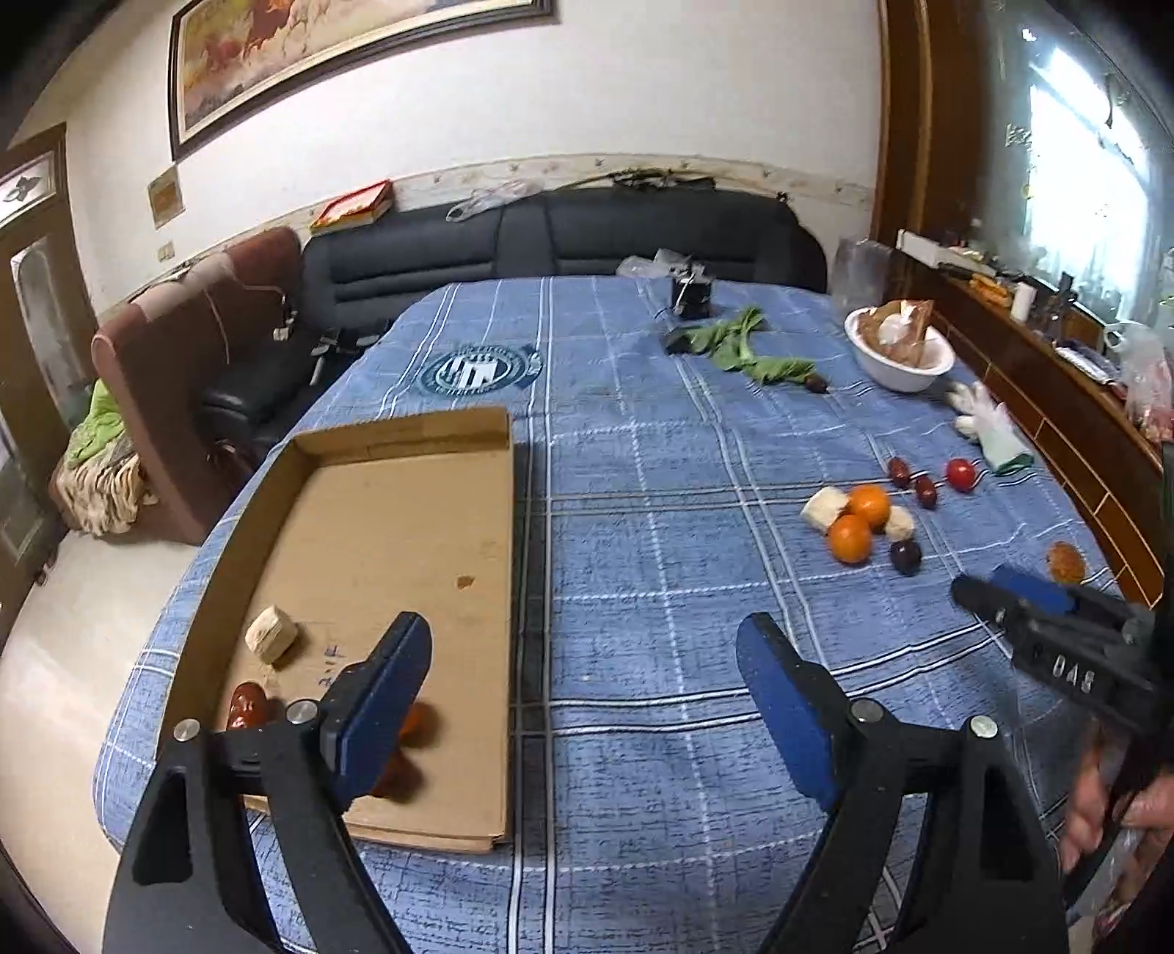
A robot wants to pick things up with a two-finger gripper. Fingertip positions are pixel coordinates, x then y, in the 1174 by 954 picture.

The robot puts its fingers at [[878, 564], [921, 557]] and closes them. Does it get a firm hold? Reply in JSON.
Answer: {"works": true}

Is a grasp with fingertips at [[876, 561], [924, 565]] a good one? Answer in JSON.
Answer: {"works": true}

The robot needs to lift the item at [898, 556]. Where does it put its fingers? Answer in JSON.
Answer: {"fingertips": [[877, 543], [923, 581]]}

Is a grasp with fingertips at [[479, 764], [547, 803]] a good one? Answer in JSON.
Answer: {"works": true}

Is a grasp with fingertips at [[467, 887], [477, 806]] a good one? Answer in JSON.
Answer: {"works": true}

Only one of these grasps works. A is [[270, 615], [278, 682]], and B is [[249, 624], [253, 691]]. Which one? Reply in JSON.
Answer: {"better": "A", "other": "slips"}

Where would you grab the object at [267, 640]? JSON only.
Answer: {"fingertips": [[252, 677], [307, 610]]}

